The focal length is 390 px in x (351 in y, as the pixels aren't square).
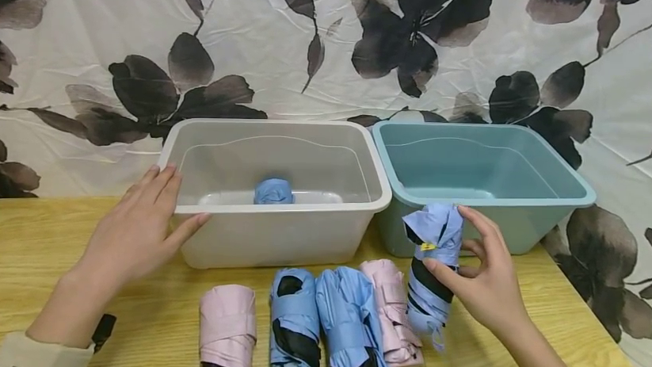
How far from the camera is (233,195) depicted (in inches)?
28.44

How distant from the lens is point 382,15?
1.794ft

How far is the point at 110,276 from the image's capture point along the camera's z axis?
1.294 feet

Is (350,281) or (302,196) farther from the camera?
(302,196)

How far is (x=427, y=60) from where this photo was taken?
60.1cm

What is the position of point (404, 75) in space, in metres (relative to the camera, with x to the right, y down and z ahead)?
(0.131, -0.200, 0.624)

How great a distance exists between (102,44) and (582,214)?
78.3 cm

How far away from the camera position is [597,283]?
615 millimetres

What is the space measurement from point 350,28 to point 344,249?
0.376 metres

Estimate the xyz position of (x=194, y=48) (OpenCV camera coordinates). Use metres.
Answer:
(-0.190, -0.218, 0.543)

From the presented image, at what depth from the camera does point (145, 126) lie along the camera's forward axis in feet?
2.055

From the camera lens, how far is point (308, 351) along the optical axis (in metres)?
0.489

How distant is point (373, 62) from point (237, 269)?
1.400 feet

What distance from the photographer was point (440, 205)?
46.8 cm

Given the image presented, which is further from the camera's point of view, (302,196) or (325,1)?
(302,196)

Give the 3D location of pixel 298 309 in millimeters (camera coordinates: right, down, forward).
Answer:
(-37, 184, 530)

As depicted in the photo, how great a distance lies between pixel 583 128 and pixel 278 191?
0.513 m

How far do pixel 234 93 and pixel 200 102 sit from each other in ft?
0.196

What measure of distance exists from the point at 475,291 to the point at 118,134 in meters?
0.585

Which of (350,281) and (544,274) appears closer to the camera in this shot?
(350,281)

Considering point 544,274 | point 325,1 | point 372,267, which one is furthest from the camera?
point 544,274

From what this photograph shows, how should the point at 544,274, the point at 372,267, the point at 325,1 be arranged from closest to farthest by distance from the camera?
the point at 325,1
the point at 372,267
the point at 544,274

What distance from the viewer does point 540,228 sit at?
0.676 metres
